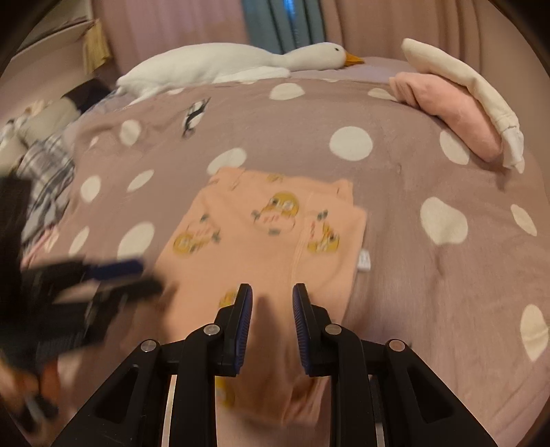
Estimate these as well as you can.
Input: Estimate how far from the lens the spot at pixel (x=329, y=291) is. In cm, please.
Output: 14.4 centimetres
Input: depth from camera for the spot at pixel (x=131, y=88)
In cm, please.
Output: 42.4 centimetres
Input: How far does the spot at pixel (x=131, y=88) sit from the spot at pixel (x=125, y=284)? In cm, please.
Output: 66.9 centimetres
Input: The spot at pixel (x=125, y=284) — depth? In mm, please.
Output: 121 millimetres
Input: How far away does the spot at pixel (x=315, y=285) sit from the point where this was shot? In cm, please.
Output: 14.9 centimetres
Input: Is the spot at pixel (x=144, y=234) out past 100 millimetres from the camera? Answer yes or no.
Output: Yes
